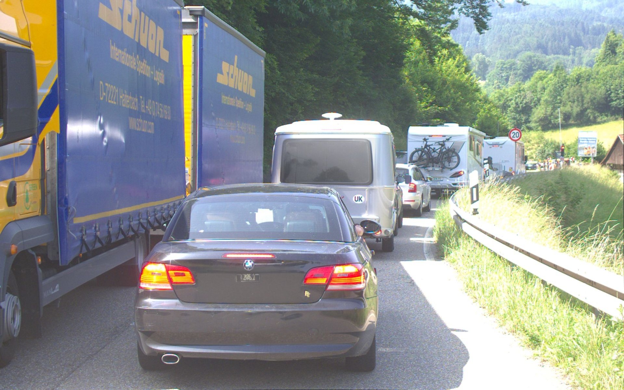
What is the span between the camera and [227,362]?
728 cm

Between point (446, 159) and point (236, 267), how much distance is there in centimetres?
3403

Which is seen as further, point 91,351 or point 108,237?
point 108,237

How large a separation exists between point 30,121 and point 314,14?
36.7m

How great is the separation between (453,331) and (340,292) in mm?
3321

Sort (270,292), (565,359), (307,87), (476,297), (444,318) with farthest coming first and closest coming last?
(307,87) > (476,297) > (444,318) > (565,359) > (270,292)

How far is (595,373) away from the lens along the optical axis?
7.80 meters

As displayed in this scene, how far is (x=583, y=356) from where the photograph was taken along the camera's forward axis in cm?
819

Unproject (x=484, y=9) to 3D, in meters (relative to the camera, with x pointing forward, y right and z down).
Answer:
(74.39, 11.65, -12.04)

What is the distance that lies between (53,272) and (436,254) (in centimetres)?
1010

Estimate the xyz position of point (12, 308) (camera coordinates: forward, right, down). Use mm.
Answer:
(8221, -2198, 862)

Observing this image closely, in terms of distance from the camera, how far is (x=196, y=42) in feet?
59.5

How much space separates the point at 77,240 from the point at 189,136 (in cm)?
690

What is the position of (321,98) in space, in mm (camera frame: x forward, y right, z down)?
(46006, 483, -3787)

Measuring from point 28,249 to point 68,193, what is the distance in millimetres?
1635

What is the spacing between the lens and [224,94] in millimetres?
19020

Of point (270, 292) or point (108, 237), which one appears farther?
point (108, 237)

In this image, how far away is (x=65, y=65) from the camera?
9.55 m

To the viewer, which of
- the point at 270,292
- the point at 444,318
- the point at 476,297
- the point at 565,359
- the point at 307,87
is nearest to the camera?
the point at 270,292

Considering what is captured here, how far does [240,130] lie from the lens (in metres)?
20.9

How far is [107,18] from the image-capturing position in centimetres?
1084

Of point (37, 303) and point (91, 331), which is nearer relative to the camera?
point (37, 303)

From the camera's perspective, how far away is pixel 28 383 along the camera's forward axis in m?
7.81
